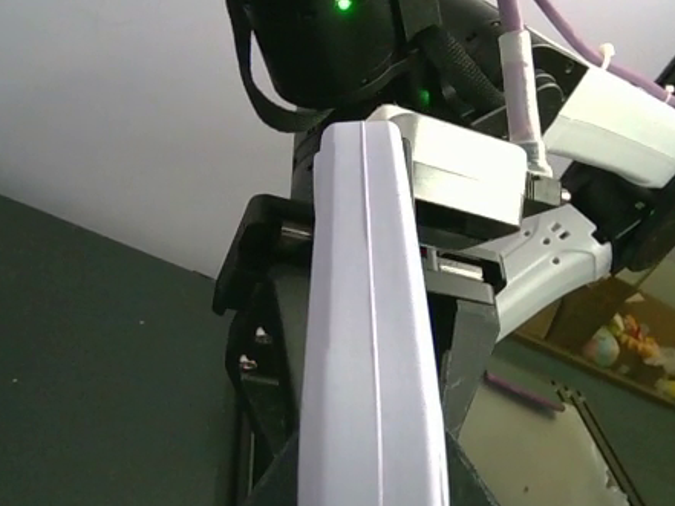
Prompt: Depth estimate for pixel column 479, row 364, please. Report lengths in millimetres. Leave out the unit.
Response: 202

Prompt: What distance is pixel column 182, row 190 from the camera at? Report lengths in millimetres. Leave out the unit.
Response: 724

Prompt: What depth does the camera see pixel column 672, row 502 at? Report lengths in millimetres. Leave out the unit.
Response: 2313

Prompt: What is the range offset of pixel column 622, row 407 behind pixel column 74, row 63? Report lengths in millimetres. Leave out the unit.
Response: 2195

Prompt: Estimate, in the real 3D scene, the distance from pixel column 306, row 482 to pixel column 74, row 63. Report lengths in millimetres. Leave out the unit.
Response: 666

